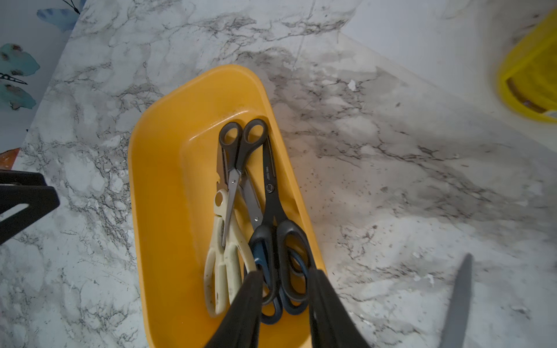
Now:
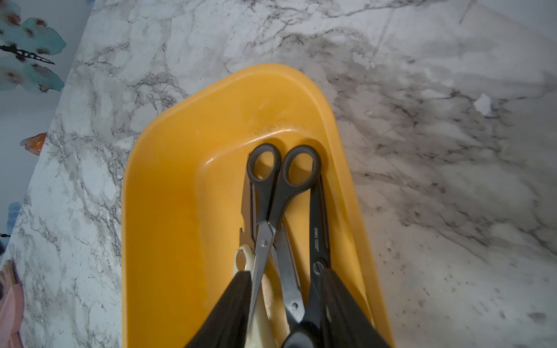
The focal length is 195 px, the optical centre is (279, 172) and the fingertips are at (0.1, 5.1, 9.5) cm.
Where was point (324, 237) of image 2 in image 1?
[272, 170]
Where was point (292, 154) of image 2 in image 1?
[249, 125]
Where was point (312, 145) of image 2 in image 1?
[261, 118]
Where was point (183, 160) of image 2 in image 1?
[170, 139]
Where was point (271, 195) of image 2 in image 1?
[237, 152]
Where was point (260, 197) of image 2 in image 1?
[229, 154]
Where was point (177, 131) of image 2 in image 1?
[166, 115]
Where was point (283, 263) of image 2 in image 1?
[248, 195]
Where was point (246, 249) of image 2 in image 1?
[222, 190]
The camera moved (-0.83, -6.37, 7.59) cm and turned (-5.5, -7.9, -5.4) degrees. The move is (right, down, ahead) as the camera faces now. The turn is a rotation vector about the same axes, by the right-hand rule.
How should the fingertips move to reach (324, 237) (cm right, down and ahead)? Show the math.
Match in image 1: (272, 170)
Lens distortion: small
Corrected for the turn = (272, 170) rotated by (5.5, 7.9, 5.4) degrees = (300, 152)
Parallax in y = 152 - 237 = -85 px
Pixels from centre = 152 - 172 = -20 px
Depth = (focal length * move down - pixels from centre * move ahead) / parallax = (195 * (-6.37) - (-20) * 7.59) / (-85) = (-1242.15 - (-151.8)) / (-85) = -1090.35 / (-85) = 12.8 cm
Right of the camera ≈ 2.9 cm
Down from the camera ≈ 4.0 cm
Offset = (right, down, depth) - fingertips = (2.9, 4.0, 12.8) - (0.1, 5.1, 9.5) = (2.8, -1.1, 3.3) cm
Would closing now pinch that exact spot? no
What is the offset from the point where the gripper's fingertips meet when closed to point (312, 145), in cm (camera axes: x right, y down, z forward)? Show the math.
Match in image 1: (261, 118)
Lens distortion: small, but non-square pixels can throw off triangulation
Depth by eye ≈ 15.7 cm
Right of the camera ≈ 2.6 cm
Down from the camera ≈ -2.0 cm
Offset = (right, down, depth) - fingertips = (2.6, -2.0, 15.7) - (0.1, 5.1, 9.5) = (2.5, -7.1, 6.2) cm
Would closing now pinch that exact spot? no
